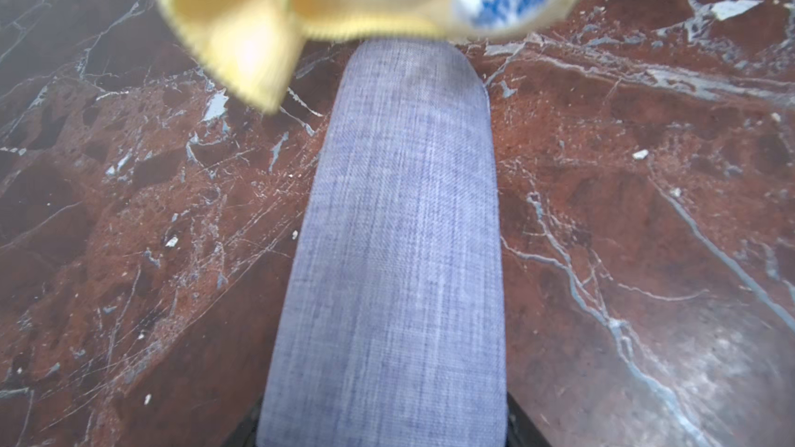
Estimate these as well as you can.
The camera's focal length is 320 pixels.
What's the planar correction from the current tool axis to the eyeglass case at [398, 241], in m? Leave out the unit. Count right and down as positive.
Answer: [0.004, -0.046]
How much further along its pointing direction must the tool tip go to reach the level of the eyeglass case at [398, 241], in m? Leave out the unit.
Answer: 0.014
